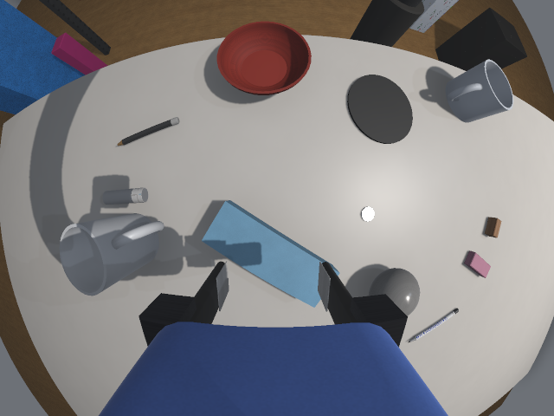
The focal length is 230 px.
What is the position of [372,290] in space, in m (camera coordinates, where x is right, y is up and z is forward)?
(0.113, -0.098, 0.239)

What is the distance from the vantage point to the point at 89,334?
0.854 ft

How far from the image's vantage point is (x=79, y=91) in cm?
23.3

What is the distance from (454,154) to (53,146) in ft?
2.13

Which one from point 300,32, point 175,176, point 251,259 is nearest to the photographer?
point 251,259

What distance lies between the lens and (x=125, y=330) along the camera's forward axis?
262 millimetres

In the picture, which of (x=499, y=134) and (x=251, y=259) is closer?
(x=251, y=259)

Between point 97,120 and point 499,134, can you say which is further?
point 499,134

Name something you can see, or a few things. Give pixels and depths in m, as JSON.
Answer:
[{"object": "ball", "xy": [397, 289], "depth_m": 0.214}, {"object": "block", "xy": [266, 252], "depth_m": 0.231}, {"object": "pencil", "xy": [149, 131], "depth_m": 0.239}, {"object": "coaster", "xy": [380, 109], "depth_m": 0.254}, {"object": "battery", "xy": [125, 196], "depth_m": 0.233}, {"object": "bowl", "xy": [264, 58], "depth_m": 0.243}]

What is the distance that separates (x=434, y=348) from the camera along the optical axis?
0.954 feet

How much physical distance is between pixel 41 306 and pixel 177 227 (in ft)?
1.33

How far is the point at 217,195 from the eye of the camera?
256 millimetres

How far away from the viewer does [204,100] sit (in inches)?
9.76

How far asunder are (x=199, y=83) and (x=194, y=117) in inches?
1.86

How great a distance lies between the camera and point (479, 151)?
0.27 m

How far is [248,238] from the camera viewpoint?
23.0 centimetres

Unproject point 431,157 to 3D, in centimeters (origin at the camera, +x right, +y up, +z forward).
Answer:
(22.1, 7.2, 26.6)

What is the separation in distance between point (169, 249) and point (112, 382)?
1.165ft
